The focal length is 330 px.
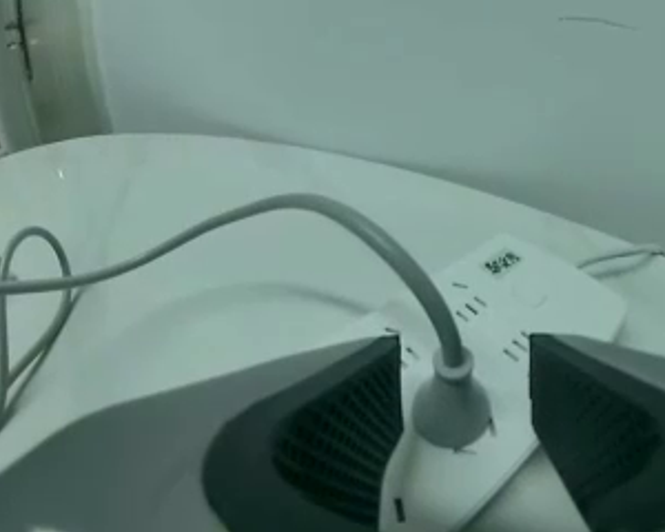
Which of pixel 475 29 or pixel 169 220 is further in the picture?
pixel 169 220

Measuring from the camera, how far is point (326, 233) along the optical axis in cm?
26.2

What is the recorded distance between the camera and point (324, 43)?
0.29m

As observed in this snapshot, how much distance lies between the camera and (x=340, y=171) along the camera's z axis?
1.100 ft

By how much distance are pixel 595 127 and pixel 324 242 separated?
0.787 feet

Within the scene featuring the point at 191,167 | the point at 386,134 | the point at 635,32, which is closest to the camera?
the point at 635,32

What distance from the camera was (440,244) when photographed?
24.0 centimetres

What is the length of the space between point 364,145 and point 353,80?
70 millimetres

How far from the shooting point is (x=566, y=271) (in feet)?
0.51

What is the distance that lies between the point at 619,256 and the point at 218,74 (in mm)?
493

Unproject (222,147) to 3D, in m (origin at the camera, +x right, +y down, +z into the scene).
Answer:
(-0.140, -0.137, 0.411)

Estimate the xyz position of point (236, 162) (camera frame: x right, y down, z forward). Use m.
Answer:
(-0.110, -0.108, 0.374)

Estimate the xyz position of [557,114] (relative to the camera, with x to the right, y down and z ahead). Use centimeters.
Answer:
(18.0, -12.0, 21.1)

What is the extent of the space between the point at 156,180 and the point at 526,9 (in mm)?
394

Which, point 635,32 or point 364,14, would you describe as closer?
point 635,32

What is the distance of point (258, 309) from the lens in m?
0.22

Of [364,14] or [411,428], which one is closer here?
[411,428]

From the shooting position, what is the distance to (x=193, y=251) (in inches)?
10.44

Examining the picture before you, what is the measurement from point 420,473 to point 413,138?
281 mm

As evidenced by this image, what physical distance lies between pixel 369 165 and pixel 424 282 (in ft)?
0.85

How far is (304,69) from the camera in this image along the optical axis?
1.079 feet

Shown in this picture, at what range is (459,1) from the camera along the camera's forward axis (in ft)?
0.65

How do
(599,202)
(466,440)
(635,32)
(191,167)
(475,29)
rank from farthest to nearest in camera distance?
1. (191,167)
2. (599,202)
3. (475,29)
4. (635,32)
5. (466,440)
